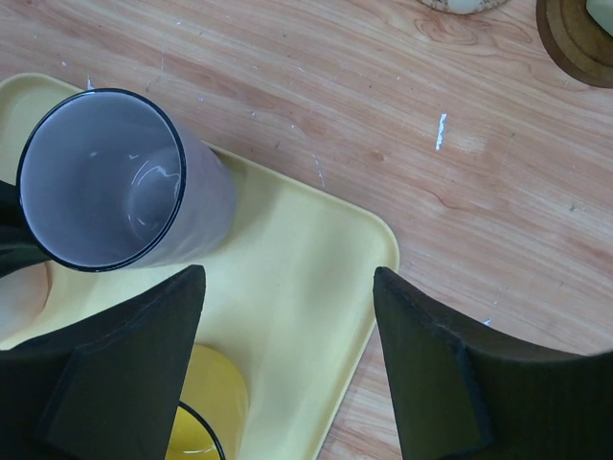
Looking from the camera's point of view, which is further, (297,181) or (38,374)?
(297,181)

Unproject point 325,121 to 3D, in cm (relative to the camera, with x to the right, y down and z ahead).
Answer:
(1.5, -7.5, 26.3)

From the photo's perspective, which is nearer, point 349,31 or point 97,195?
point 97,195

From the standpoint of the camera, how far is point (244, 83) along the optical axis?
10.40 inches

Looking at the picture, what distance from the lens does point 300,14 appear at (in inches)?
10.31

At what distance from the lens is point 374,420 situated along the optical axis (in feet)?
0.875

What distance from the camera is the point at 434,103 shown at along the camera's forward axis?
261mm

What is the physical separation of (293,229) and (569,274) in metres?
0.198

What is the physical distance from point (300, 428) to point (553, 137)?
10.77 inches

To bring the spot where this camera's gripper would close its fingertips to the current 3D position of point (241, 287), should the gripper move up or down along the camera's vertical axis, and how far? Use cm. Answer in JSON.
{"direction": "down", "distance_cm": 2.3}

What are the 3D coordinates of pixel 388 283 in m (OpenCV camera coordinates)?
(0.029, 0.019, 0.126)

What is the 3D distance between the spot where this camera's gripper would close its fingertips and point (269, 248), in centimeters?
11.7

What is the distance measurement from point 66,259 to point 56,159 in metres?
0.057

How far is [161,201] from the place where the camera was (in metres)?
0.259

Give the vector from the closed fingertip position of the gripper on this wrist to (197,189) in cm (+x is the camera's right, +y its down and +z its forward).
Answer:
(-4.7, -3.9, 3.7)

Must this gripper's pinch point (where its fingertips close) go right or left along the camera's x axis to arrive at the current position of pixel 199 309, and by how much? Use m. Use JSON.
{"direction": "left", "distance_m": 0.034}

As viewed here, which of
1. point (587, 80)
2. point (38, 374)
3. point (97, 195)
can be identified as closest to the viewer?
point (38, 374)

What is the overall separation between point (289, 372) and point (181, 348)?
16.1 centimetres

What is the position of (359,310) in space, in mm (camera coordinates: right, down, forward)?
(39, 59, 262)

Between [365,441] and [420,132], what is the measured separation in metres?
0.224

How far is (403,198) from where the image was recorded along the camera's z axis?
263 mm

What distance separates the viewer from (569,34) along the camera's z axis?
0.813ft

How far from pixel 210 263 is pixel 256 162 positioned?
79 mm

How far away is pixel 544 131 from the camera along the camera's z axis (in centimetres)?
25.9

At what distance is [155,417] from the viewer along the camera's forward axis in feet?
0.329

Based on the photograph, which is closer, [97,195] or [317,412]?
[97,195]

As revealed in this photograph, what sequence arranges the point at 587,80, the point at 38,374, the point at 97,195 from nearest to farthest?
the point at 38,374, the point at 97,195, the point at 587,80
